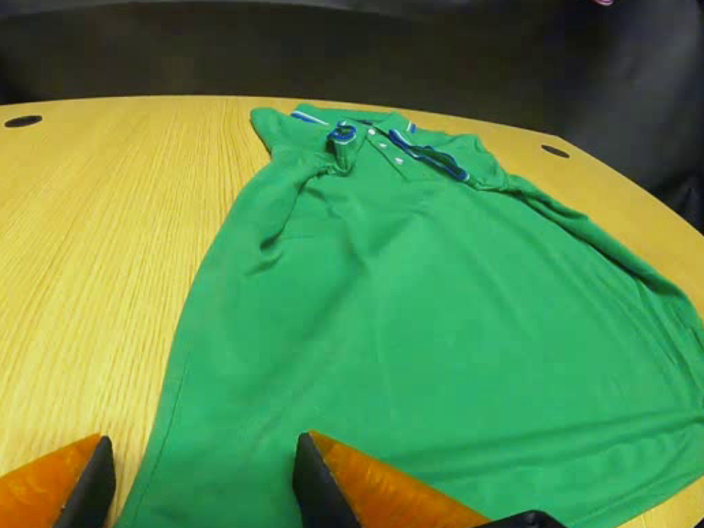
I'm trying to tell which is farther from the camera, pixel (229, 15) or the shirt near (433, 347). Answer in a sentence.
Pixel (229, 15) is further.
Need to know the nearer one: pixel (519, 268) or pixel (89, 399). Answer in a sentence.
Pixel (89, 399) is in front.
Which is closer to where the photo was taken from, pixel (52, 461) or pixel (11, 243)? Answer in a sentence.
Pixel (52, 461) is nearer.
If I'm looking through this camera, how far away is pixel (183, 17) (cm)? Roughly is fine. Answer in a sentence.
That's 51 cm.
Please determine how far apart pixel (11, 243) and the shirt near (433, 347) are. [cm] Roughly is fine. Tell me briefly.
~27 cm
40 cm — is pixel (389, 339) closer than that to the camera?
Yes.
